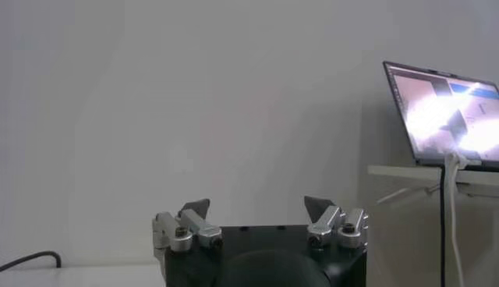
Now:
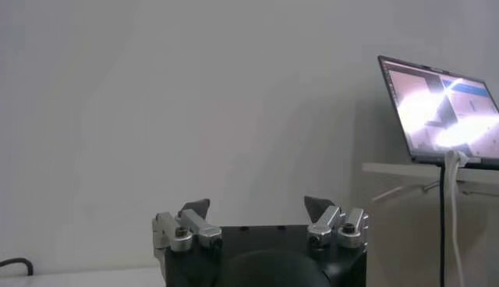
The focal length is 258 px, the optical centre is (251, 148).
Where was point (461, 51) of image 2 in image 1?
[472, 54]
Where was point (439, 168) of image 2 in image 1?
[440, 170]
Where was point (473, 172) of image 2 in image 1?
[473, 174]
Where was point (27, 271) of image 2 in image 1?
[56, 263]
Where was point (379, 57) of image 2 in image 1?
[384, 62]
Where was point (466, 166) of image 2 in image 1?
[466, 168]
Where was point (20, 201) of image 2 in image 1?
[50, 200]
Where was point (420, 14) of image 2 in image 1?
[428, 19]
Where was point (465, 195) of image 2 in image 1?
[469, 197]
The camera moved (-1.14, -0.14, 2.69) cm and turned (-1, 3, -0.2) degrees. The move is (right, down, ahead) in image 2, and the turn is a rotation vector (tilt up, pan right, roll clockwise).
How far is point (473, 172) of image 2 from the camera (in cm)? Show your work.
Same point in image 1: (473, 174)
Lens distortion: small
Without the rotation = (473, 174) rotated by (1, -3, 0.2) degrees = (450, 169)
Parallax in x = 450 - 473 = -23 px
Pixels from centre = 450 - 251 = 199 px
Depth = (focal length · move right - pixels from centre · move ahead) / parallax = (258 · (-1.14) - 199 · 2.69) / (-23) = (-294.12 - 535.31) / (-23) = -829.43 / (-23) = 36.1 cm
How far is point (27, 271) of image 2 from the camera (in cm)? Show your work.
Same point in image 1: (56, 263)
Lens distortion: small
Without the rotation = (56, 263) rotated by (1, -3, 0.2) degrees = (35, 262)
Parallax in y = 262 - 271 = -9 px, too small to triangulate
Depth by eye ≈ 42.3 cm
